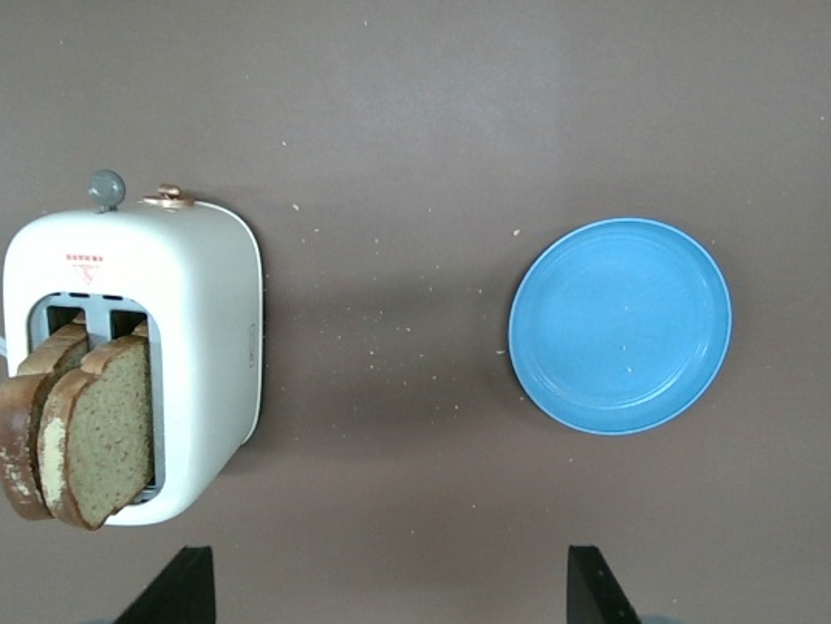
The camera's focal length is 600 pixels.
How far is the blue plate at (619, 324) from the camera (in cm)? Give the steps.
Physical size ≈ 19.8 cm
Edge pixels: (509, 326), (729, 326)
Apparent size = 729 - 509 = 220 px
Distance from the camera = focal length × physical size / apparent size = 600 × 19.8 / 220 = 54.0 cm
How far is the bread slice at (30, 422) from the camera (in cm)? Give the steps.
Physical size ≈ 10.3 cm
Edge pixels: (12, 504), (50, 336)
Apparent size = √((50 - 12)² + (504 - 336)²) = 172 px
Distance from the camera = focal length × physical size / apparent size = 600 × 10.3 / 172 = 35.9 cm
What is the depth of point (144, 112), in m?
0.51
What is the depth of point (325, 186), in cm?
52.7
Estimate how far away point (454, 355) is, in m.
0.56
